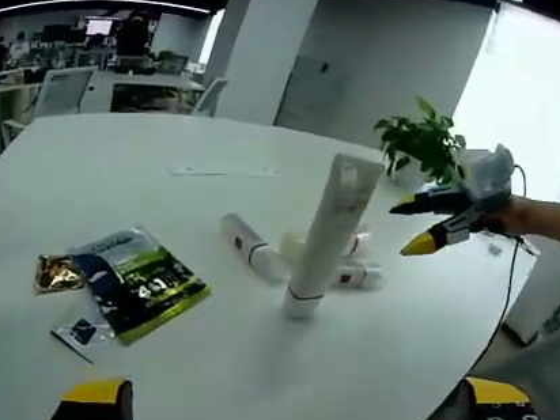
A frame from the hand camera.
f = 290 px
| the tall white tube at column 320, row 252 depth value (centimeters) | 27.0 |
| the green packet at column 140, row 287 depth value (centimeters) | 27.8 |
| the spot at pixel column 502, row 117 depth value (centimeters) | 183.0 |
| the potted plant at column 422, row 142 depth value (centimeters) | 94.4 |
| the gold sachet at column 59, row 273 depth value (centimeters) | 25.0 |
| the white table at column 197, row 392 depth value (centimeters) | 19.8 |
